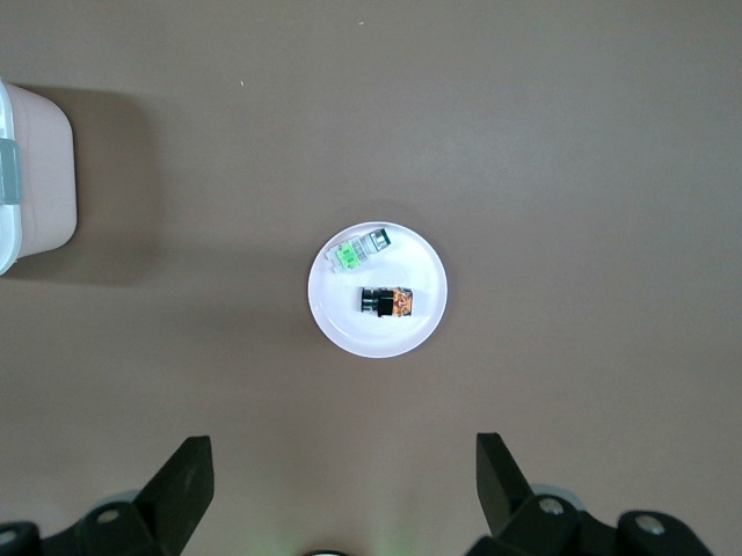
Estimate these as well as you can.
| the orange switch horizontal offset from tool tip | 1.4 inches right |
| fingertip approach distance the orange switch | 16.7 inches |
